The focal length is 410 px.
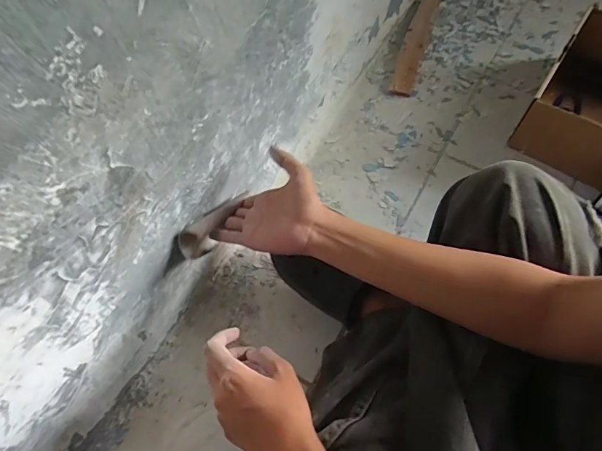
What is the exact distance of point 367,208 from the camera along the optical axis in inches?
24.08

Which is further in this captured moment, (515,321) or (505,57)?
(505,57)

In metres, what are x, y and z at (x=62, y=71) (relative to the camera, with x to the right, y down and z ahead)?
(-0.136, -0.088, 0.245)

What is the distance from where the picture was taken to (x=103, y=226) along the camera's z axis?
334mm

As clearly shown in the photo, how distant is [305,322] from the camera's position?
1.746ft

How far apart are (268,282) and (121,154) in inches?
11.56

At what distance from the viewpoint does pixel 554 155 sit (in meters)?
0.593

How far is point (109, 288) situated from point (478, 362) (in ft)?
1.123

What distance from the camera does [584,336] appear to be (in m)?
0.300

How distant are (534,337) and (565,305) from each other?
0.122ft

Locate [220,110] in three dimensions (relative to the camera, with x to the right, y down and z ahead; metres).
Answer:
(-0.077, -0.111, 0.403)

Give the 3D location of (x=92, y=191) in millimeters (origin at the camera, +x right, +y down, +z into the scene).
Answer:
(-150, -24, 308)

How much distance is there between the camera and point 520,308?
325 millimetres

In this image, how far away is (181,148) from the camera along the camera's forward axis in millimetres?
378

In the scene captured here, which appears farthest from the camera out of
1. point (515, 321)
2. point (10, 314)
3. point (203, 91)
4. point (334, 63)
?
point (334, 63)

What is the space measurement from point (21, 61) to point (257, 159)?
1.035 ft

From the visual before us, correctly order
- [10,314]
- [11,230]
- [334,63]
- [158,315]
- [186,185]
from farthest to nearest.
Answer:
[334,63] → [158,315] → [186,185] → [10,314] → [11,230]

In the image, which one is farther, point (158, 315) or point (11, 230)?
point (158, 315)

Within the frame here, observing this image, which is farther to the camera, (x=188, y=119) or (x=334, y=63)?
(x=334, y=63)

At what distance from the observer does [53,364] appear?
0.359 m

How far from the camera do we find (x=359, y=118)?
69.7 centimetres

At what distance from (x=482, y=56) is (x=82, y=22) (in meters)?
0.719

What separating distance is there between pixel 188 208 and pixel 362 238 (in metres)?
0.184
